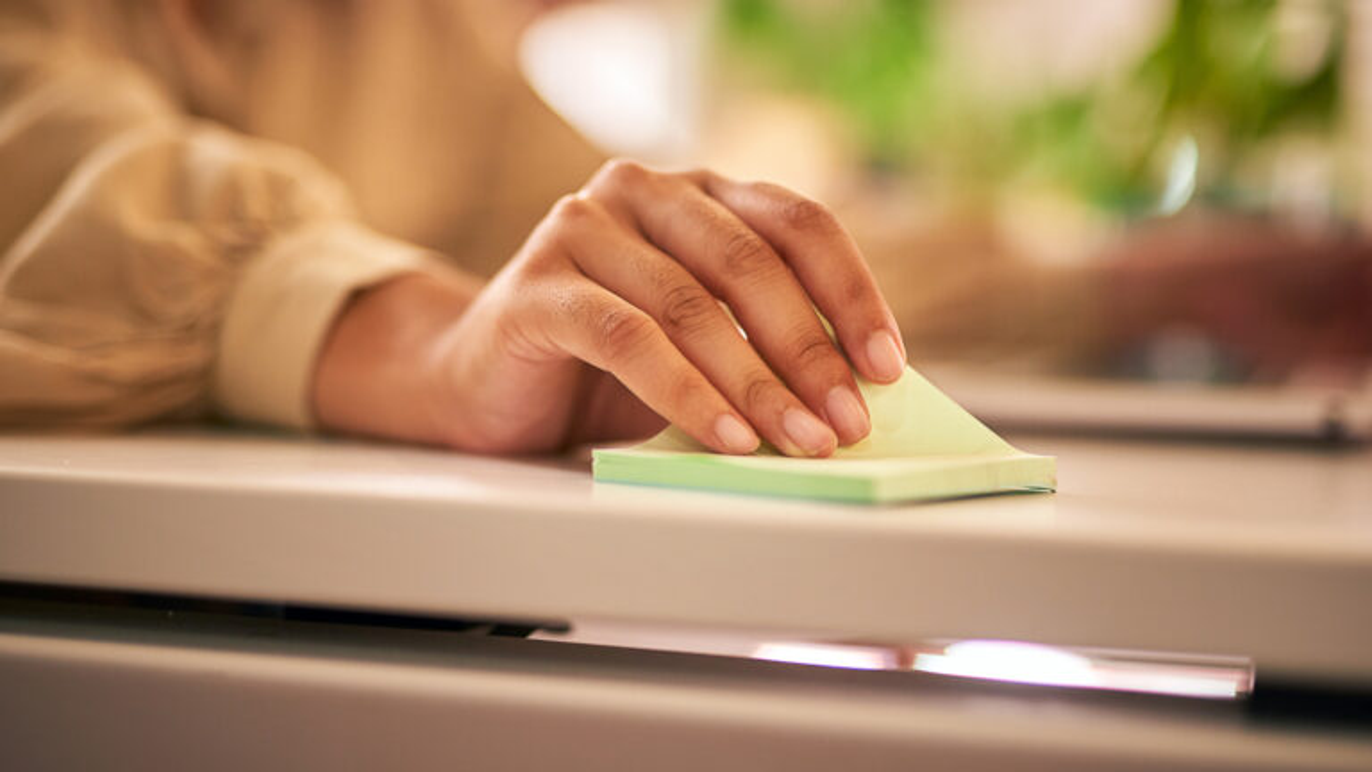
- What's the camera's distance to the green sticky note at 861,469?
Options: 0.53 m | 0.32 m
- 0.32 m
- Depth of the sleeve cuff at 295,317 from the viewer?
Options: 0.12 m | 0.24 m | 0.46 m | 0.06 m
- 0.46 m
